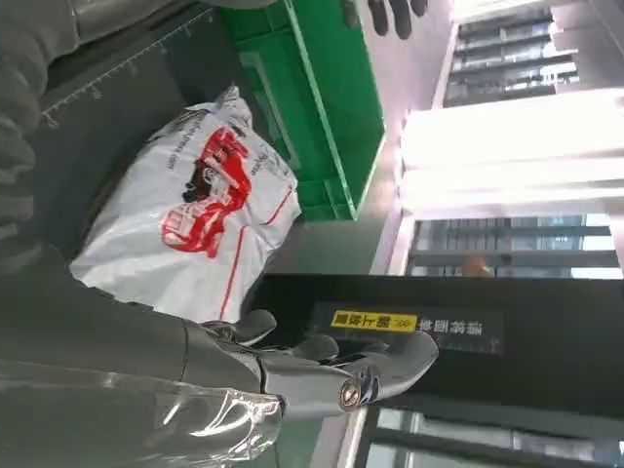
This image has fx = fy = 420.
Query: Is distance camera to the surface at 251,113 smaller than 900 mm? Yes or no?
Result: yes
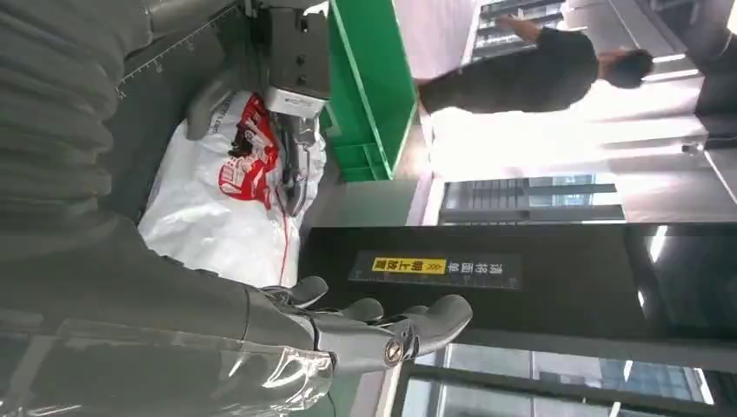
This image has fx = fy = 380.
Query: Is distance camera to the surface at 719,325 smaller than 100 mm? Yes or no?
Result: no
